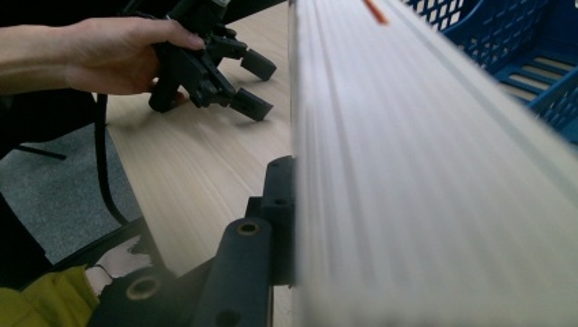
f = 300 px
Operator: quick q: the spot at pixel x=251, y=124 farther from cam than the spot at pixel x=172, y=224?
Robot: Yes
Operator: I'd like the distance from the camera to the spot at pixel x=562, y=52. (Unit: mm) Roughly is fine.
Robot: 316 mm, roughly.
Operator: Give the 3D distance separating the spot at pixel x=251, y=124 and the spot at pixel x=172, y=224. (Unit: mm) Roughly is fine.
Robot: It's about 132 mm.
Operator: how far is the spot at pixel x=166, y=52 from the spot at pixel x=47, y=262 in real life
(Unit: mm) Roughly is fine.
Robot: Just about 370 mm.
